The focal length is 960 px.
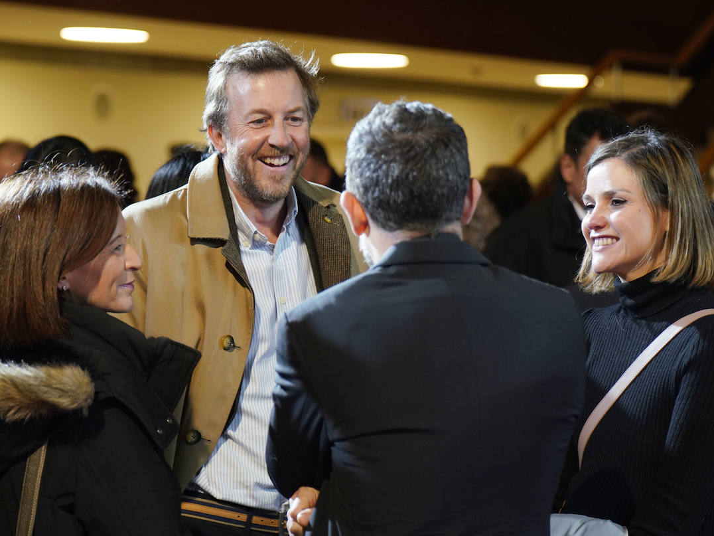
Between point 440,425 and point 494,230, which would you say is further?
point 494,230

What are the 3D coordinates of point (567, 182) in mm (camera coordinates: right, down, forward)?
(929, -379, 4261)

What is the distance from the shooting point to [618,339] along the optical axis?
7.49 ft

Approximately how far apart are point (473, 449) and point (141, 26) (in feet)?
22.5

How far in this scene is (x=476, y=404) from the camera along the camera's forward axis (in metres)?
1.56

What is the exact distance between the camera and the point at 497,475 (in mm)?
1587

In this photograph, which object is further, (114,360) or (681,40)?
(681,40)

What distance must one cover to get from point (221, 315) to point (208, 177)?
400 millimetres

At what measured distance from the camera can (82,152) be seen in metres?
3.04

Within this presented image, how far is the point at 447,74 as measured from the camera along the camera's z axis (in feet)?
35.6

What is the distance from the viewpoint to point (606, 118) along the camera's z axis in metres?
4.20

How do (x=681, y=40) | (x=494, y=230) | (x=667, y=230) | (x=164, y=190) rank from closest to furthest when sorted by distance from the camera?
(x=667, y=230) < (x=164, y=190) < (x=494, y=230) < (x=681, y=40)

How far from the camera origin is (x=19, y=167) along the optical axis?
3.51 meters

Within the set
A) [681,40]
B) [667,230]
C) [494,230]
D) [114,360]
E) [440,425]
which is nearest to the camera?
[440,425]

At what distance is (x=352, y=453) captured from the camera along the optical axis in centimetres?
158

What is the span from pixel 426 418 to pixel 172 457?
0.87 metres

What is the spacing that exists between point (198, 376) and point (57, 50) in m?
7.70

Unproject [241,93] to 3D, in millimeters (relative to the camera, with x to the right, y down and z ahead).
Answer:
(-304, -457, 2496)

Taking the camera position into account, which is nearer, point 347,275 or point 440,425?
point 440,425

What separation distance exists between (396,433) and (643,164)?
1112 millimetres

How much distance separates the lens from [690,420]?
204 centimetres

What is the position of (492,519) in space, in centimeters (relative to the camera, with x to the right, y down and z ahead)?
(23, 42, 160)

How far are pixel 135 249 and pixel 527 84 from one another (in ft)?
32.8
